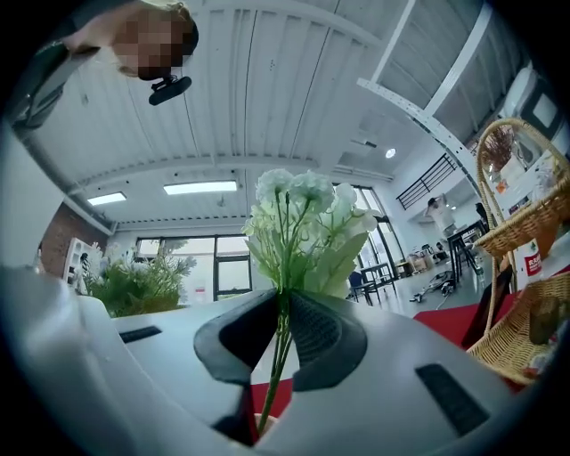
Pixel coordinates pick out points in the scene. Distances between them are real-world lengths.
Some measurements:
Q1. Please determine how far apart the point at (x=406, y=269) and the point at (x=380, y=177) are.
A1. roughly 417 cm

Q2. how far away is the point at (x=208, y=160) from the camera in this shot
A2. roughly 173 cm

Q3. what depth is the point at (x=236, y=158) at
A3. roughly 186 cm

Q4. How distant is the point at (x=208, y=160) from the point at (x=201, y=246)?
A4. roughly 248 cm

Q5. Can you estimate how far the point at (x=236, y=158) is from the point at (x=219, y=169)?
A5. roughly 43 cm

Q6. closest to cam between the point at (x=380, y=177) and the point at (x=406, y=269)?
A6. the point at (x=406, y=269)

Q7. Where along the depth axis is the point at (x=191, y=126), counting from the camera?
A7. roughly 131 cm

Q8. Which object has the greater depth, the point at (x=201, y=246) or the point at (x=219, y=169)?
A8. the point at (x=201, y=246)

